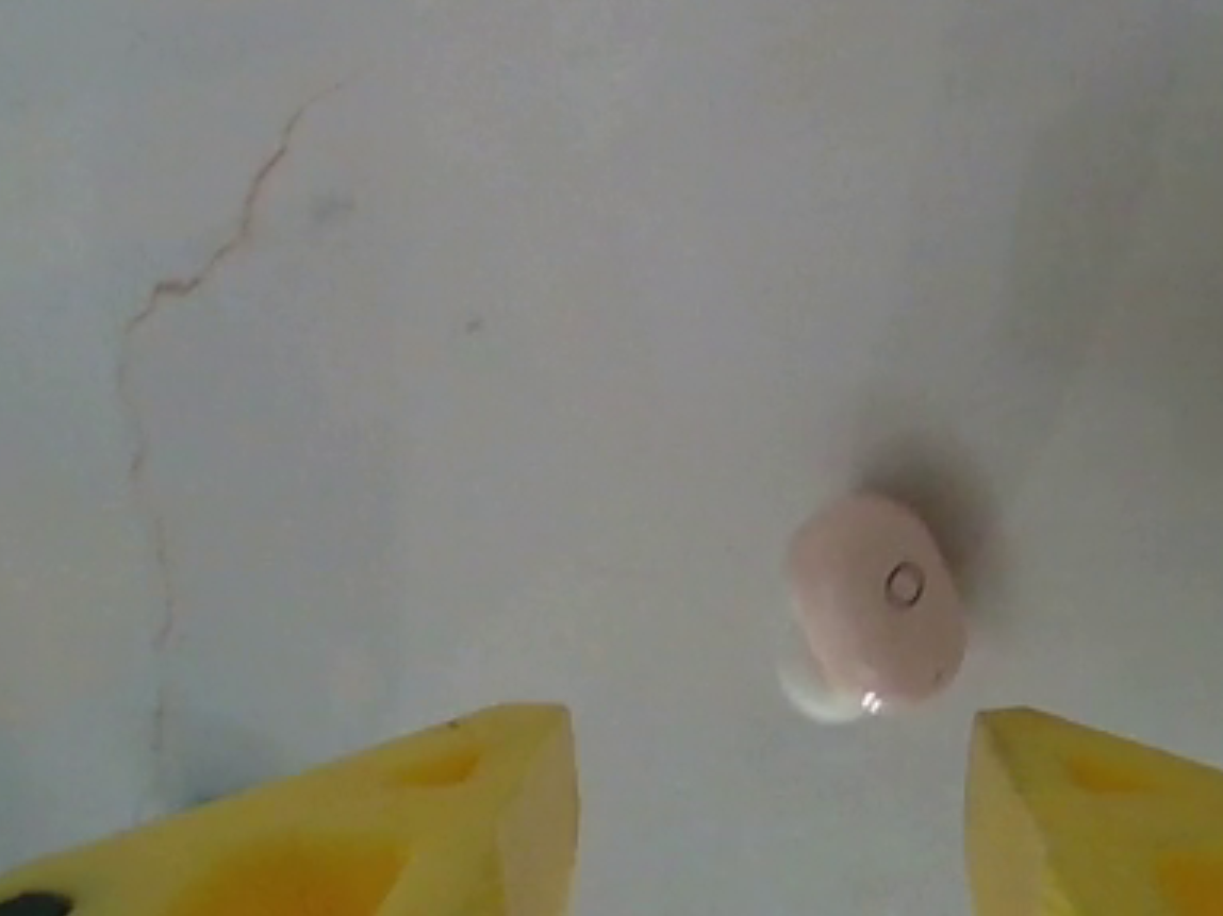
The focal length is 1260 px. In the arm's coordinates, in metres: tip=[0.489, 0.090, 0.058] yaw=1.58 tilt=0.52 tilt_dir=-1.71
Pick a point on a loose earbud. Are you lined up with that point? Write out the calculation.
Loose earbud: pixel (879, 604)
Spot straight below the gripper: (930, 567)
Gap right in the picture ≈ -0.004 m
Gap up in the picture ≈ -0.004 m
Picture right, in the arm's axes = (cos(yaw), sin(yaw)) = (cos(1.58), sin(1.58)) = (-0.009, 1.000)
Picture up, in the arm's axes = (-sin(yaw), cos(yaw)) = (-1.000, -0.009)
Move = gap right × picture right + gap up × picture up = -0.004 × (-0.009, 1.000) + (-0.004) × (-1.000, -0.009) = (0.004, -0.004) m
Target = tip + move = (0.489, 0.090) + (0.004, -0.004) = (0.493, 0.086) m
Distance to move = √(0.004² + (-0.004)²) = 0.006 m
Lined up (within 0.02 m)? 0.006 < 0.02, so yes
